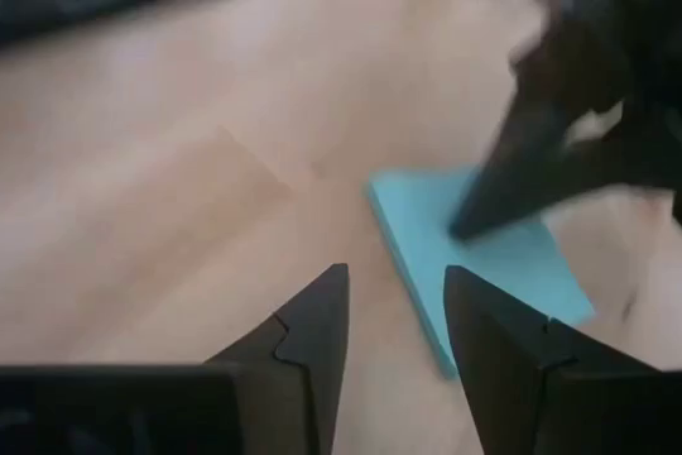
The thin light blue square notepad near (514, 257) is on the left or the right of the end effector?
Right.
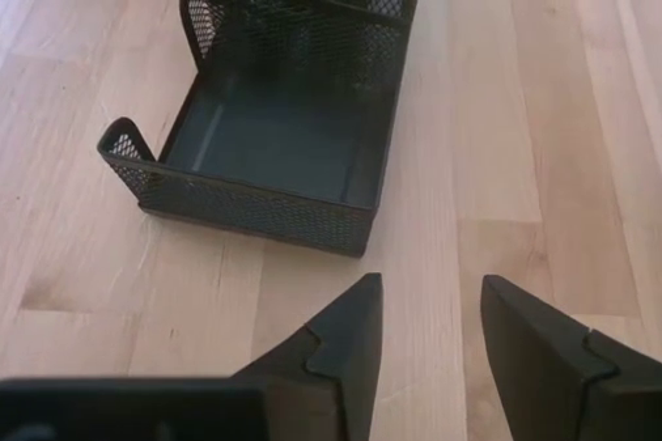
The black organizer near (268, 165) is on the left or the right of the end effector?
Left.
